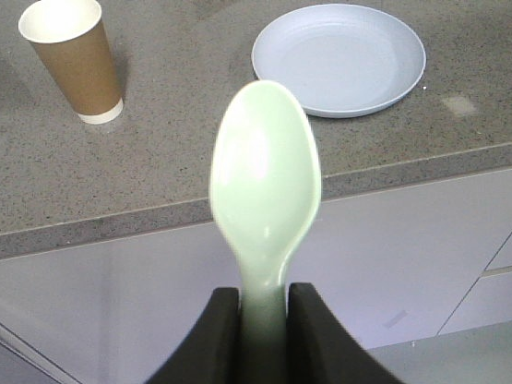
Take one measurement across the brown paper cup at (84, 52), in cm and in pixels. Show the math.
Real size ~ 7.4 cm
Endpoints: (52, 75), (106, 38)
Size in pixels = sqrt((106 - 52)**2 + (75 - 38)**2) = 65 px
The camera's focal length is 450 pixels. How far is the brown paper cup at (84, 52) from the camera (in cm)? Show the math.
Distance = focal length * real size / size in pixels = 450 * 7.4 / 65 = 51.2 cm
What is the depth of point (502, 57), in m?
0.62
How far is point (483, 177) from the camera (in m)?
0.58
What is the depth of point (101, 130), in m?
0.58
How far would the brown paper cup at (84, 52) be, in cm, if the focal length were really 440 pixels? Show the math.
Distance = focal length * real size / size in pixels = 440 * 7.4 / 65 = 50.1 cm
